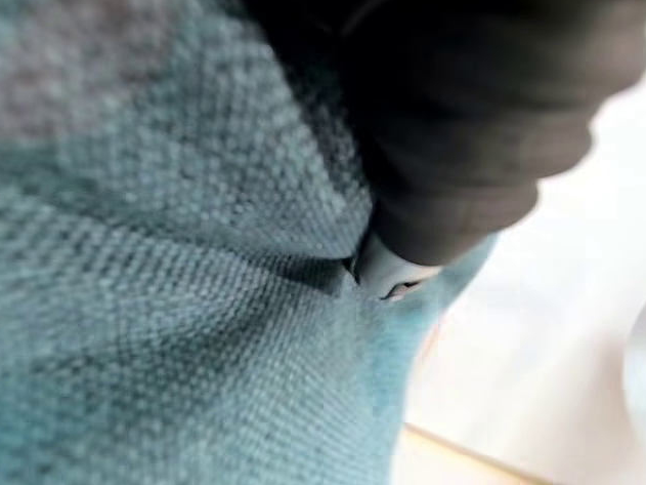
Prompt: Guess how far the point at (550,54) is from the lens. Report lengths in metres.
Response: Approximately 0.044 metres.

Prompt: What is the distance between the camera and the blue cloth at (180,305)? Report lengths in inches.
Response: Roughly 2.8 inches.

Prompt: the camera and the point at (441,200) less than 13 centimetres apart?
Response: Yes.

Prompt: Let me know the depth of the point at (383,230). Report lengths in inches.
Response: Close to 2.9 inches.

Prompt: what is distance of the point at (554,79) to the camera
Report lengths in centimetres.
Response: Depth: 4.6 centimetres.

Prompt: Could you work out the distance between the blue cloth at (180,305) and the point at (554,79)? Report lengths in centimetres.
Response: Close to 8.1 centimetres.

